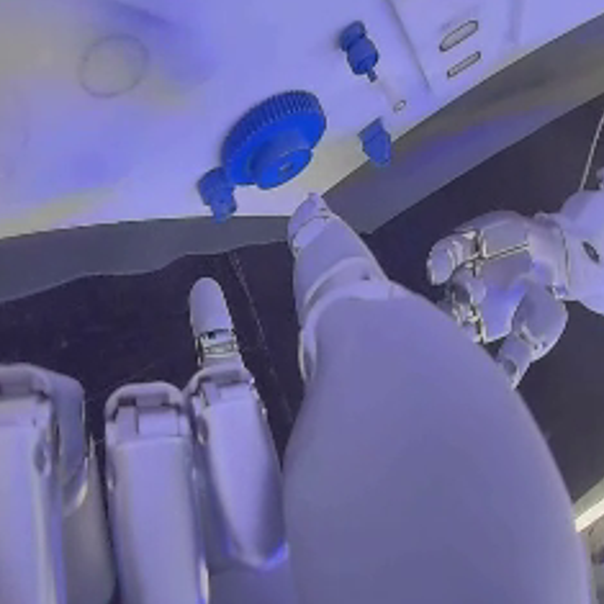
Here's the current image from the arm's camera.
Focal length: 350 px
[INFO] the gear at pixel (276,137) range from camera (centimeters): 17.6
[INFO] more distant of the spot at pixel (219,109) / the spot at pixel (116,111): spot at pixel (219,109)
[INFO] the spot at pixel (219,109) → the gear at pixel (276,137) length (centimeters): 3.3
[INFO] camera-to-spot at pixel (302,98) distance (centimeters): 17.3
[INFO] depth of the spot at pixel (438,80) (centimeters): 21.1
